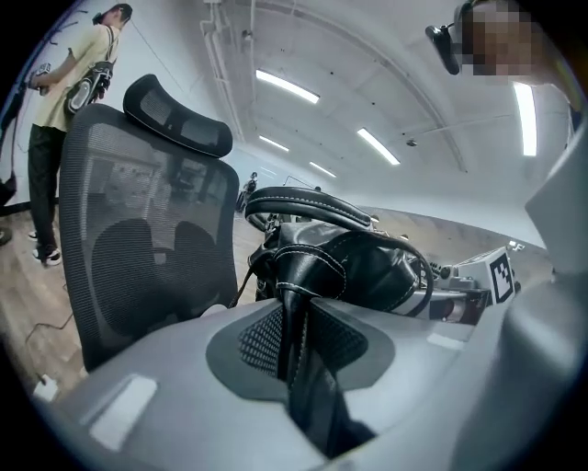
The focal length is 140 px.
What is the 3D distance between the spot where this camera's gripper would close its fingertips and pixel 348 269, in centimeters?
4.2

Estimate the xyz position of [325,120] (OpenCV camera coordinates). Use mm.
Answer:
(877, -3269, 3396)

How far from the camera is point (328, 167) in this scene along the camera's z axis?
5.465 m

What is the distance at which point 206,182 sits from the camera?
0.374 meters

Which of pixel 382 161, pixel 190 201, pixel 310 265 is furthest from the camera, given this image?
pixel 382 161

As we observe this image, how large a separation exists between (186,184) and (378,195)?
5.014m

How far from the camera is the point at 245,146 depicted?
5.038 metres

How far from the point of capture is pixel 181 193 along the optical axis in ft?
0.975

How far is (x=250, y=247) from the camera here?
2334 mm

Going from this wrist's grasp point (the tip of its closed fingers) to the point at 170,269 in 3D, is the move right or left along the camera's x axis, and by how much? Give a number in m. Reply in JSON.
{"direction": "left", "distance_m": 0.301}

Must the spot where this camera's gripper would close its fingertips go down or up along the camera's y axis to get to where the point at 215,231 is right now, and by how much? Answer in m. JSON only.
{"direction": "up", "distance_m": 0.055}

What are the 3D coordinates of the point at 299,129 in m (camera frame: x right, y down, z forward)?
(0.148, -3.695, 4.320)

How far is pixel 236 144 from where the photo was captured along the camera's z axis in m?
4.864

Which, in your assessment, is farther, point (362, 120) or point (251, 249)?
point (362, 120)

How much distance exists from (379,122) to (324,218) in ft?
13.460

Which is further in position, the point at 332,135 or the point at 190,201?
the point at 332,135

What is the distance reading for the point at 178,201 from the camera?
0.289 metres

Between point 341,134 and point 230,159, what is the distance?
4082 millimetres

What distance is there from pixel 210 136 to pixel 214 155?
6.5 centimetres

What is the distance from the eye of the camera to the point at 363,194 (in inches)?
187.14

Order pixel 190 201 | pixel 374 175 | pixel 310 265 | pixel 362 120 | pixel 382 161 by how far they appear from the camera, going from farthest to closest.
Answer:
pixel 374 175
pixel 382 161
pixel 362 120
pixel 190 201
pixel 310 265

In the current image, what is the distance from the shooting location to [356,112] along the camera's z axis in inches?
102.00

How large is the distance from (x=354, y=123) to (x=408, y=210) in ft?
9.088

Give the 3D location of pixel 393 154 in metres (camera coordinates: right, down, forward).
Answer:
(2.154, -1.718, 2.447)

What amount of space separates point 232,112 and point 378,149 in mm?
3923

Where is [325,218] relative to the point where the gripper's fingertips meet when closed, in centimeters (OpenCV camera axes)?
(1.6, -6.4, -0.2)

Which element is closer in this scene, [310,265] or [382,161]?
[310,265]
